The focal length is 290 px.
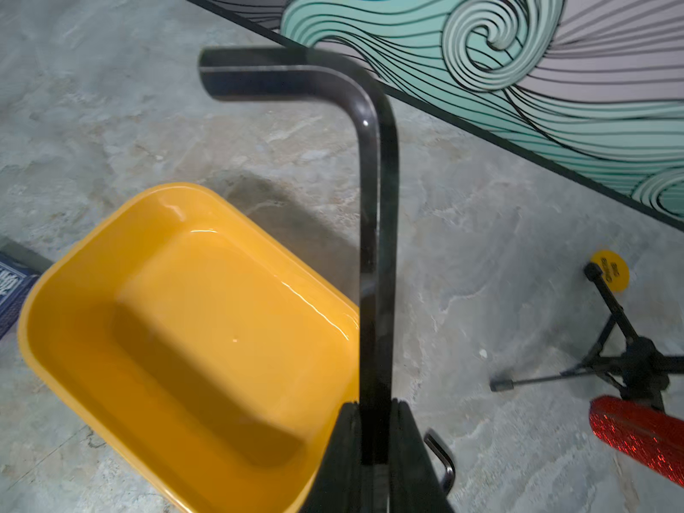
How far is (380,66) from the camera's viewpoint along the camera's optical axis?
400mm

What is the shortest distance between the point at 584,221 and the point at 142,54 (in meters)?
0.588

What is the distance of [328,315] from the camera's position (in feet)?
0.939

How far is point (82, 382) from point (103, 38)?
1.249 ft

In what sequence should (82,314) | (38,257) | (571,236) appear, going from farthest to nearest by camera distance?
1. (571,236)
2. (38,257)
3. (82,314)

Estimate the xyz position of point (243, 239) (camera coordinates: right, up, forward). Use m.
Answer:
(-0.094, 0.016, 0.288)

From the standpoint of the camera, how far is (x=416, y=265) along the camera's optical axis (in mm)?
314

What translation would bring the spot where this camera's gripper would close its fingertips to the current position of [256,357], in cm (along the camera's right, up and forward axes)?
(-8.8, -3.8, 18.4)

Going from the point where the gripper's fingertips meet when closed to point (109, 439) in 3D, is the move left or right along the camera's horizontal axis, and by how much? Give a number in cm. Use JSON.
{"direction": "left", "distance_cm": 16.8}

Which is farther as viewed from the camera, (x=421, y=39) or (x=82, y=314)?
(x=421, y=39)

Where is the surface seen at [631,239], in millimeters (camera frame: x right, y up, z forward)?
(372, 20, 337)

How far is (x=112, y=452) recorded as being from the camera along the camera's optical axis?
0.257m

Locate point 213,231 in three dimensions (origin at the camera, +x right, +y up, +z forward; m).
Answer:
(-0.131, 0.025, 0.311)

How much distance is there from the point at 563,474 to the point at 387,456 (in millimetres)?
305

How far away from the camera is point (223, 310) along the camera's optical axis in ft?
0.952

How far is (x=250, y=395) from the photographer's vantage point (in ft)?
0.886

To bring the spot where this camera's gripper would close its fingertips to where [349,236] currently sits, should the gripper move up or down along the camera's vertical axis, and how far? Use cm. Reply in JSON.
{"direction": "up", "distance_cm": 7.0}

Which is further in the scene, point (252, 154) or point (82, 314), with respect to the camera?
point (252, 154)

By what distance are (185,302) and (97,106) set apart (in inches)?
9.65

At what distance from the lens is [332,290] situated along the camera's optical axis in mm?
245

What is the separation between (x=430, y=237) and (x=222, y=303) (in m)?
0.229

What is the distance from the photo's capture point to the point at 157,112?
353 millimetres

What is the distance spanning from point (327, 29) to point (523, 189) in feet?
1.088

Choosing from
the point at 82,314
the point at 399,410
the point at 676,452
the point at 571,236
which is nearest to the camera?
the point at 399,410

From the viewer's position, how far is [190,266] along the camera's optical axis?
0.989 ft

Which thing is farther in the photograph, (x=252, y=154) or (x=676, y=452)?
(x=252, y=154)

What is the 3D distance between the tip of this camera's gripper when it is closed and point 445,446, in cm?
22.5
